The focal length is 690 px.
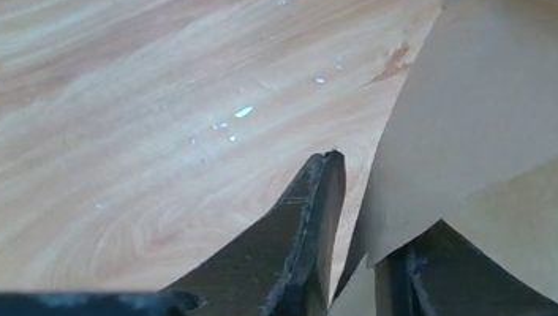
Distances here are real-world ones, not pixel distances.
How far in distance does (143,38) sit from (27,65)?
0.174ft

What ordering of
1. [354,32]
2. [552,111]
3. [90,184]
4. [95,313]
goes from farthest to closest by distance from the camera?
[90,184]
[354,32]
[552,111]
[95,313]

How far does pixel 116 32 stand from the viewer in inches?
12.40

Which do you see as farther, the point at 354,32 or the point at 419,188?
the point at 354,32

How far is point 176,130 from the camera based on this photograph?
326mm

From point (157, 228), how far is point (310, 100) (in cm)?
9.5

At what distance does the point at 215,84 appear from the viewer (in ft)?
1.051

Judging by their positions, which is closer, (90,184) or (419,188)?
(419,188)

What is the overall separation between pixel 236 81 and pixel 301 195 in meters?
0.208

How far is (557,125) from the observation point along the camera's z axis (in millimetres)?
110

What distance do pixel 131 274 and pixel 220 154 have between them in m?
0.073

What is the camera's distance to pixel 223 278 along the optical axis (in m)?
0.085

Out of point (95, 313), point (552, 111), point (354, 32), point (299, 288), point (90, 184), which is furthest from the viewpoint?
point (90, 184)

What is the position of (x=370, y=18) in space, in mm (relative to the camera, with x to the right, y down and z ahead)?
(43, -65, 311)

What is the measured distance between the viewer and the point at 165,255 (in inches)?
13.43

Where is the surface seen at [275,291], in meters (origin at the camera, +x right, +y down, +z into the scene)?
(0.000, 0.015, 0.079)

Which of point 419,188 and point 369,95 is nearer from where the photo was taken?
point 419,188

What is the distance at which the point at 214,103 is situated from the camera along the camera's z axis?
1.058 feet

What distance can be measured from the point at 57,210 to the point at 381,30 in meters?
0.173

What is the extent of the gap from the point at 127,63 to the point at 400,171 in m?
0.224

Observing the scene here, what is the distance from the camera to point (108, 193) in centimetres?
33.4

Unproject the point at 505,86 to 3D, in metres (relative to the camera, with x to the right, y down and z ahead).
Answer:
(0.041, -0.013, 0.119)

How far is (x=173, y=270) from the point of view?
343 mm
